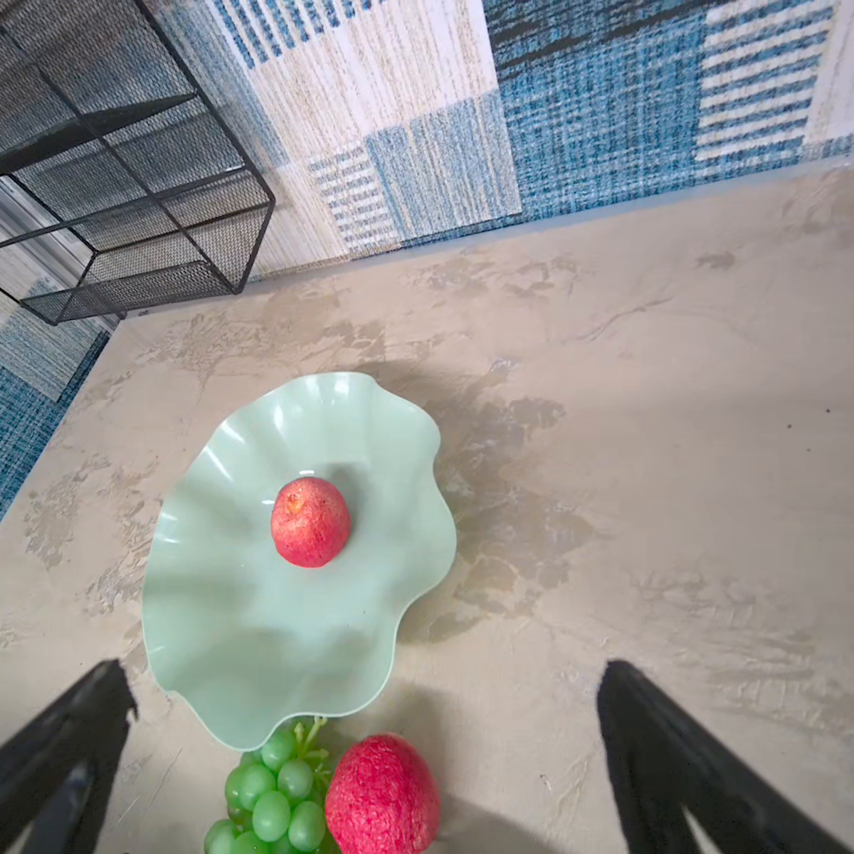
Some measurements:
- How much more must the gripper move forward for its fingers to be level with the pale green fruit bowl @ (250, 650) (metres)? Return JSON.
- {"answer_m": 0.163}
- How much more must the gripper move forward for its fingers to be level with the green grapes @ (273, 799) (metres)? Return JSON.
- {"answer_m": 0.071}
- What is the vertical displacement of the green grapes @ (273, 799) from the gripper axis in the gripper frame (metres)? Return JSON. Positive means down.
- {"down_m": 0.173}
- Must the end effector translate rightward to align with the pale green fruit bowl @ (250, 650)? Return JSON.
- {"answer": false}
